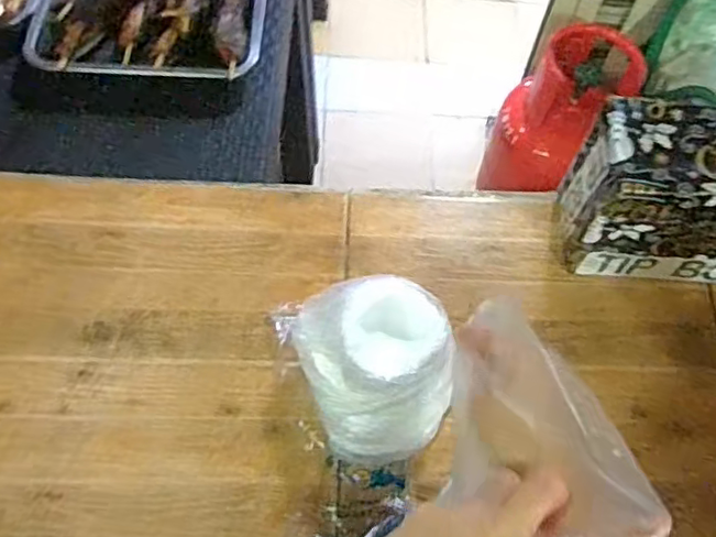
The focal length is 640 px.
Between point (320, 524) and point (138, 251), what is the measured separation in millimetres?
327

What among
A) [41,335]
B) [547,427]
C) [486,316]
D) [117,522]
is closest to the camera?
[547,427]

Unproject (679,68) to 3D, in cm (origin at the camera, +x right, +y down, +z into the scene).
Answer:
(67.1, -41.7, 128.0)

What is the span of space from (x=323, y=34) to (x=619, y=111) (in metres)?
1.723

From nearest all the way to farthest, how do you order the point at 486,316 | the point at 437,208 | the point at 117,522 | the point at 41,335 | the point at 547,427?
1. the point at 547,427
2. the point at 486,316
3. the point at 117,522
4. the point at 41,335
5. the point at 437,208

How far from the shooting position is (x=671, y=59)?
1346 mm

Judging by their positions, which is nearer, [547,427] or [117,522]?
[547,427]

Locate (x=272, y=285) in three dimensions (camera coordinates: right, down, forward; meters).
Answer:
(-0.085, 0.017, 0.667)

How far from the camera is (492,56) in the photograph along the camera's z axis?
6.797ft

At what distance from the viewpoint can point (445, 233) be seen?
706 millimetres

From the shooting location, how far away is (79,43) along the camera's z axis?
0.879 m

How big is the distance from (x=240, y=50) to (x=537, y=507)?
2.422ft

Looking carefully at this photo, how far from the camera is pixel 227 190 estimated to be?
28.13 inches

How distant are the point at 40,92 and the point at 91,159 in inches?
4.08

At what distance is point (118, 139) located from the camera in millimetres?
943

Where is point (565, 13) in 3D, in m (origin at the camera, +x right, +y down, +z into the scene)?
(0.455, -0.557, 1.362)

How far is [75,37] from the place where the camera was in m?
0.873

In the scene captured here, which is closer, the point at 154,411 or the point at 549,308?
the point at 154,411

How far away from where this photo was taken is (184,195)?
2.334ft

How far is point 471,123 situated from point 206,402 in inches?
60.24

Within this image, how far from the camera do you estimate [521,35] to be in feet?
6.909

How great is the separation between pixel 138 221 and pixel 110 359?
0.147m

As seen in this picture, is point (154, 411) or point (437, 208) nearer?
point (154, 411)
